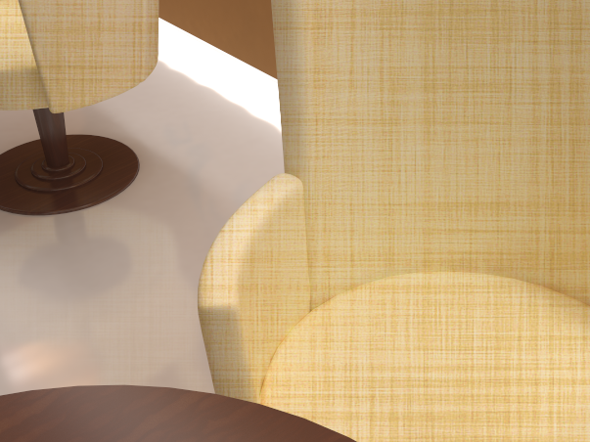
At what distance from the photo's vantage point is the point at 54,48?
2.09 meters

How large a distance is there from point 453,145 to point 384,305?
27 cm

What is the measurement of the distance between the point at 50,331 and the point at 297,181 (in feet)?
3.30

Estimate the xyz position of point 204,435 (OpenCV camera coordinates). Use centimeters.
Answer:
(-9, 21, 84)

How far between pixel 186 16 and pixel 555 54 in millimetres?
2284

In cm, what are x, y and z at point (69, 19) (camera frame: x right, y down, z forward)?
(-54, -48, 207)

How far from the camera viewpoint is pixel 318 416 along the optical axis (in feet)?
3.79

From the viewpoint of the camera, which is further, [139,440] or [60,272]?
[60,272]

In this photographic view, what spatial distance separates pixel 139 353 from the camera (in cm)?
196

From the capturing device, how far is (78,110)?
3004 millimetres

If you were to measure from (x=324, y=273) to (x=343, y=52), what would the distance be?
345mm

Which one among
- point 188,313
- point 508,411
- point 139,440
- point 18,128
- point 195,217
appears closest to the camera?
point 139,440

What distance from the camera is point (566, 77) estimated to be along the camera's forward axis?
1.24 m

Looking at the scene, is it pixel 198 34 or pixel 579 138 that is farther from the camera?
pixel 198 34

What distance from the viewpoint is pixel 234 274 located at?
108cm

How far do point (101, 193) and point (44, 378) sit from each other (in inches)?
29.8

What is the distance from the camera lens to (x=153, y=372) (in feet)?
6.25

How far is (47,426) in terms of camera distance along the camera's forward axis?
858 millimetres

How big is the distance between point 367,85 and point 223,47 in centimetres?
199

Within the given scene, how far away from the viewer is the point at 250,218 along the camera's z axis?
118 cm

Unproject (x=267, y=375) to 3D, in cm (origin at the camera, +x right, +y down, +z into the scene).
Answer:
(-4, 22, 123)

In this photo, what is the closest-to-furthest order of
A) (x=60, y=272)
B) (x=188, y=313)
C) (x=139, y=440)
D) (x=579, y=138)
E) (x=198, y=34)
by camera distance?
(x=139, y=440) < (x=579, y=138) < (x=188, y=313) < (x=60, y=272) < (x=198, y=34)

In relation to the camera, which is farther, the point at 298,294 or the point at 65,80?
the point at 65,80
